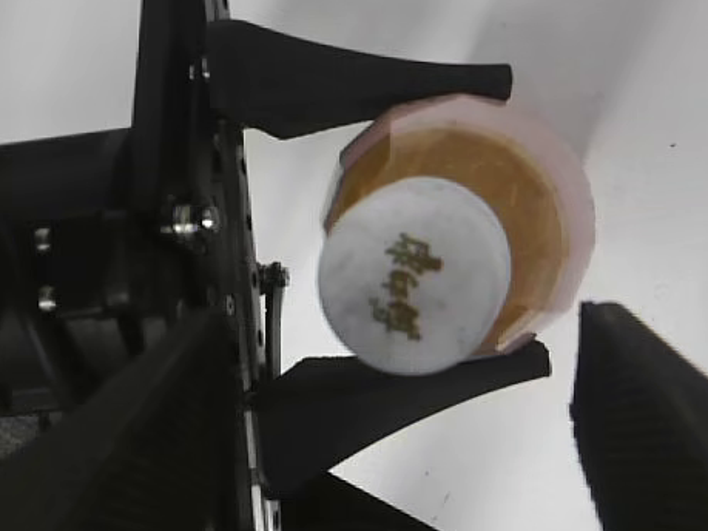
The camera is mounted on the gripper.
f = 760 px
* **offset from gripper axis to the bottle:** 9 mm right and 23 mm up.
* **sideways move to the white cap:** 2 mm right.
* **EE vertical move in image to aim at the white cap:** Up.
* **axial distance tip to the bottle:** 5 mm.
